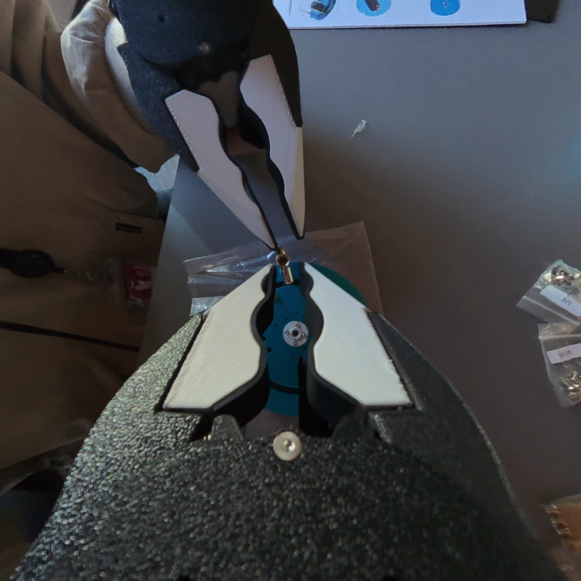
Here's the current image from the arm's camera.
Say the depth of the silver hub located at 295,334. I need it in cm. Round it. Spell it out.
nineteen centimetres
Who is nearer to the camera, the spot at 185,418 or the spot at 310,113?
the spot at 185,418
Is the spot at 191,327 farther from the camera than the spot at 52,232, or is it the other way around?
the spot at 52,232
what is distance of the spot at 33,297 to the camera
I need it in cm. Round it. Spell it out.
twenty-two centimetres
